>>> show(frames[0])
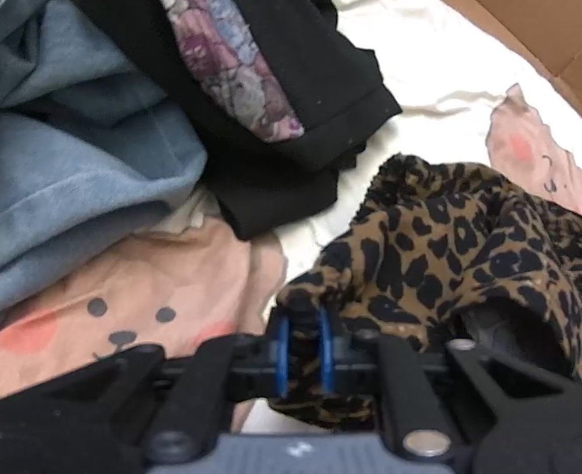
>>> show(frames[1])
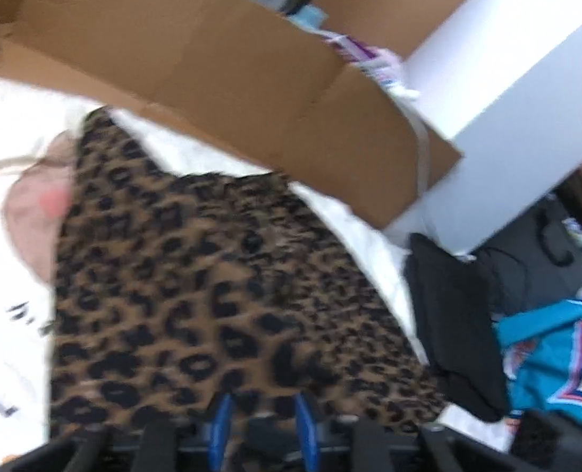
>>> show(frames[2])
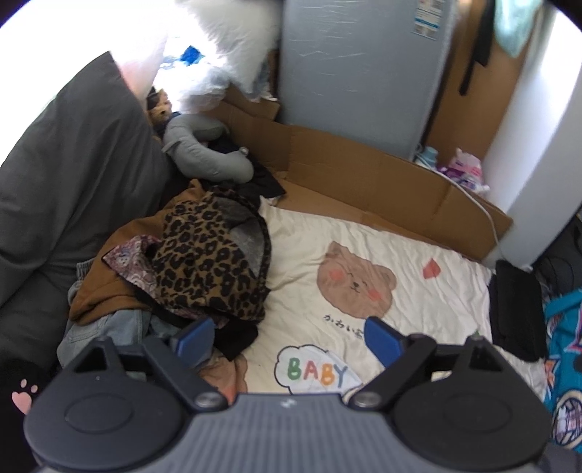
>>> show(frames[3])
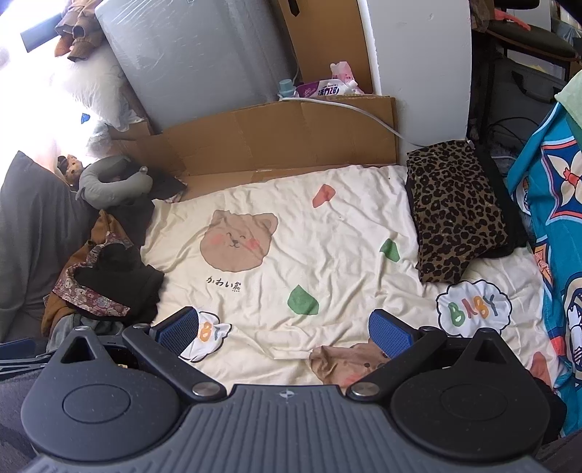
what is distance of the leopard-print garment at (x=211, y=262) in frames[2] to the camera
Its depth is about 16.1 in.
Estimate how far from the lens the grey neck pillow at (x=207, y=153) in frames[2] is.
Depth: 25.2 in.
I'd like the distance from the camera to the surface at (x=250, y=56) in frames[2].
Maybe 22.5 in.
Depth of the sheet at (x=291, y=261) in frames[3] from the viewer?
Looks like 23.8 in.
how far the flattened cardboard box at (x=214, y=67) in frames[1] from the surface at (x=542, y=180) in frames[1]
It's about 23.4 in.
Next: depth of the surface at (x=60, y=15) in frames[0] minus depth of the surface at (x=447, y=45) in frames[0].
Approximately -10.2 in.
